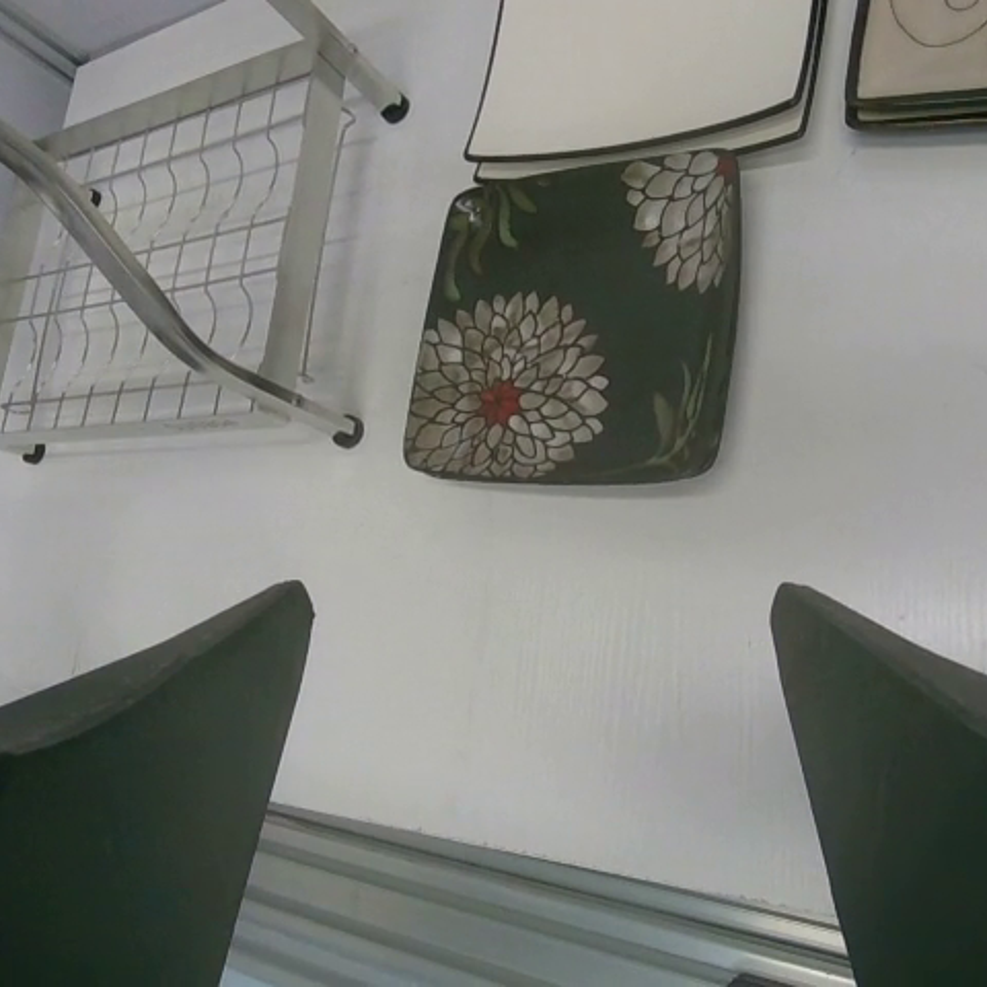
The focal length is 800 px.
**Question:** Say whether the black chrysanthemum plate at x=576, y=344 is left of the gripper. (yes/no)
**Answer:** No.

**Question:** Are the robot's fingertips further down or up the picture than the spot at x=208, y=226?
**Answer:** Down.

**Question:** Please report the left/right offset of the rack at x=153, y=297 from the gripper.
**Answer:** Left: 8.0 in.

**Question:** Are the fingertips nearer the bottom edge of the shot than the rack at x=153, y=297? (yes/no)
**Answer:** Yes.

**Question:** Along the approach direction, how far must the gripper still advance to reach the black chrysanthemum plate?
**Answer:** 11.5 in.

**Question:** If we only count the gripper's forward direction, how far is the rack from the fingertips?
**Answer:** 10.6 in.

